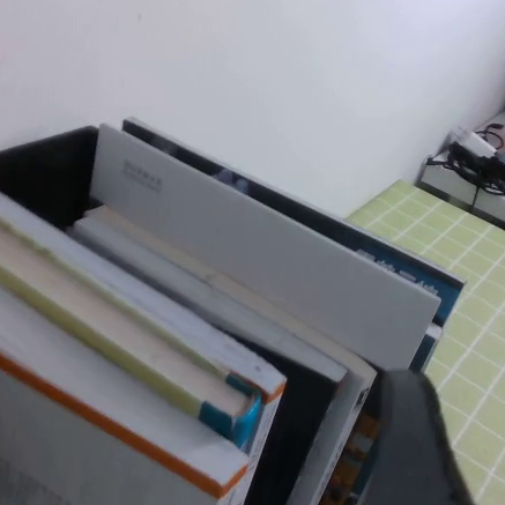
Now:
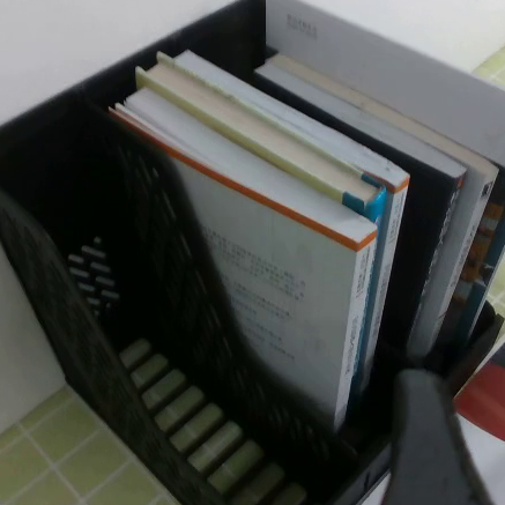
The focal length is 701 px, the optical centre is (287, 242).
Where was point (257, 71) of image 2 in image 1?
[78, 223]
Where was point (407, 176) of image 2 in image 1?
[283, 379]
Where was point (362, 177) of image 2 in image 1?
[227, 379]
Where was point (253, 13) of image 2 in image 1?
[81, 153]
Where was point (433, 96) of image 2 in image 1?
[308, 278]
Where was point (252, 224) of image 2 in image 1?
[57, 440]
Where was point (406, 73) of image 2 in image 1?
[275, 246]
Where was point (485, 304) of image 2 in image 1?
out of view
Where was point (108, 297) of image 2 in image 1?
out of view
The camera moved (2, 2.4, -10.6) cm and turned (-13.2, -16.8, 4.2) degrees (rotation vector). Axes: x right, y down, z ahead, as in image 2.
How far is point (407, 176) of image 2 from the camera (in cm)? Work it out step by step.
In image 1: (283, 379)
Lens distortion: small
With the camera's turn undone = (283, 379) rotated by (13.2, 16.8, -4.2) degrees = (498, 209)
Disparity in x = 498 − 407 = 91 px
Pixels from centre = 498 − 287 = 211 px
Depth = (focal length × move right − pixels from centre × move ahead) ÷ disparity = (701 × 2 − 211 × (-10.6)) ÷ 91 = (1402 − (-2236.6)) ÷ 91 = 3638.6 ÷ 91 = 40.0 cm
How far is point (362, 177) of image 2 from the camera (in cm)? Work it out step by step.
In image 1: (227, 379)
Lens distortion: small
With the camera's turn undone = (227, 379) rotated by (13.2, 16.8, -4.2) degrees = (439, 212)
Disparity in x = 439 − 362 = 77 px
Pixels from centre = 439 − 287 = 152 px
Depth = (focal length × move right − pixels from centre × move ahead) ÷ disparity = (701 × 2 − 152 × (-10.6)) ÷ 77 = (1402 − (-1611.2)) ÷ 77 = 3013.2 ÷ 77 = 39.1 cm
